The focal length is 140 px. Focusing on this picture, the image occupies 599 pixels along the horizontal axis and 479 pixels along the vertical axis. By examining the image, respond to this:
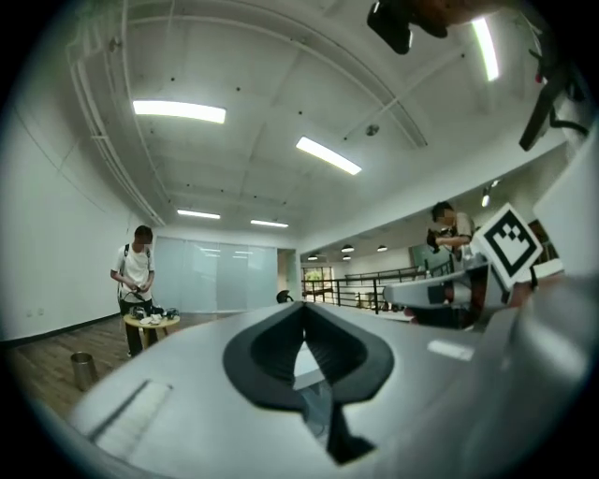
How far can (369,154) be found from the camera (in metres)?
2.381

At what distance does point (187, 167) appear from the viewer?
2388 millimetres

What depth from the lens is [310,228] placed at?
445.2cm

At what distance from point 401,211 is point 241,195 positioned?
374.6 cm

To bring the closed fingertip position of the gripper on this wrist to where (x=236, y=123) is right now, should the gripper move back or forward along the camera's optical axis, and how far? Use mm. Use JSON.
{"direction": "forward", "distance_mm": 1660}

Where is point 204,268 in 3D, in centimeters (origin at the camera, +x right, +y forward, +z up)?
(-264.1, 339.3, -94.8)

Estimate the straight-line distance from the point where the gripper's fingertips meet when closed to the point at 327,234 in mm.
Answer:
3779

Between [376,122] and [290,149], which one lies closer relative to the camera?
[376,122]

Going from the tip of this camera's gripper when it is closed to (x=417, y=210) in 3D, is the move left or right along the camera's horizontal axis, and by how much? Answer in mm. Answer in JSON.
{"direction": "right", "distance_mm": 2001}

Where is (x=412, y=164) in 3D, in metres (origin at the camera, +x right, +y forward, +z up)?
(2.047, 2.012, 1.276)

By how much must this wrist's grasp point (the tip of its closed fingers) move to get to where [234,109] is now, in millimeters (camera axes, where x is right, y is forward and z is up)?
(-979, 1451, 1889)

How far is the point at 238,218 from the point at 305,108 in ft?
11.676

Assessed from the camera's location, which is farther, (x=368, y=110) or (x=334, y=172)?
(x=334, y=172)

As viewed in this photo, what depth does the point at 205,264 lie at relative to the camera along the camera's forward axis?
3428 mm

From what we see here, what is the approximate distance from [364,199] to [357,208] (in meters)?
0.242

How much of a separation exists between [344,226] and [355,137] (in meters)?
1.955

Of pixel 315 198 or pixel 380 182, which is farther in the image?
pixel 315 198

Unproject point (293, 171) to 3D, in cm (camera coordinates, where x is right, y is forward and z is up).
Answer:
(-14.8, 292.4, 136.3)

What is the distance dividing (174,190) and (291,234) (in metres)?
3.798

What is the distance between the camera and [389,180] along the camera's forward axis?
7.887 feet

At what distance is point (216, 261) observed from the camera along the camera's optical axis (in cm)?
359.8

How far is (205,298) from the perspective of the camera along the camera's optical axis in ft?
10.357

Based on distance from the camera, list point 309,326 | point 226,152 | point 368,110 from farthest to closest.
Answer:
point 226,152, point 368,110, point 309,326

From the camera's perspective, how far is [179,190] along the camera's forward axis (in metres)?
2.881

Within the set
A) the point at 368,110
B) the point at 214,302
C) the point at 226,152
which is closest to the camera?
the point at 368,110

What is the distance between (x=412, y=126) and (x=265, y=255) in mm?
4653

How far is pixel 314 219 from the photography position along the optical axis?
4284 millimetres
